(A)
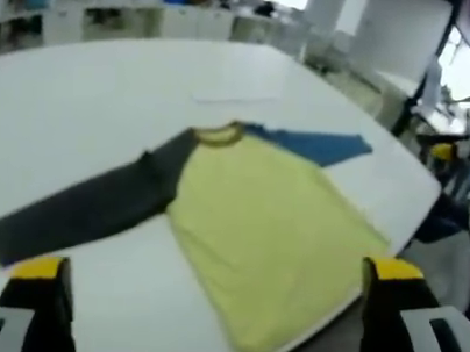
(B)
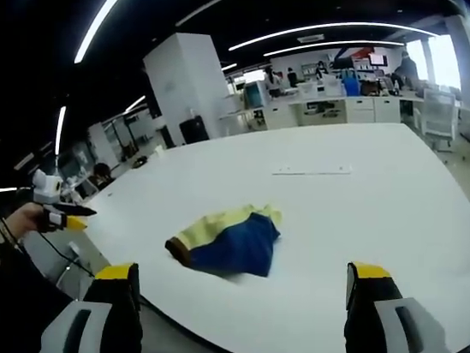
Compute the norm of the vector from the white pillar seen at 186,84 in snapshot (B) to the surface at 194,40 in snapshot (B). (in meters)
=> 0.973 m
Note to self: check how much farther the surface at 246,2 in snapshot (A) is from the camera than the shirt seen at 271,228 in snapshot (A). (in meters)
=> 2.617 m
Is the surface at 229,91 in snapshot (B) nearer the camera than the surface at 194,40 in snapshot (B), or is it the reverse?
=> the surface at 194,40 in snapshot (B)
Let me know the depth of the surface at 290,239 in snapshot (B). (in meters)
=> 0.382 m
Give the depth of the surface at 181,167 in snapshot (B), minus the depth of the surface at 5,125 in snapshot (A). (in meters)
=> 0.727 m
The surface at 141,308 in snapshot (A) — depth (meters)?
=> 0.257 m
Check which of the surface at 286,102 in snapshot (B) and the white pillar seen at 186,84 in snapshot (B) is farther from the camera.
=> the white pillar seen at 186,84 in snapshot (B)
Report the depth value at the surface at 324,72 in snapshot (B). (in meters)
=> 4.731 m
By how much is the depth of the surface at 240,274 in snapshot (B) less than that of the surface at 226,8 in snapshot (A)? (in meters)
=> 1.957 m
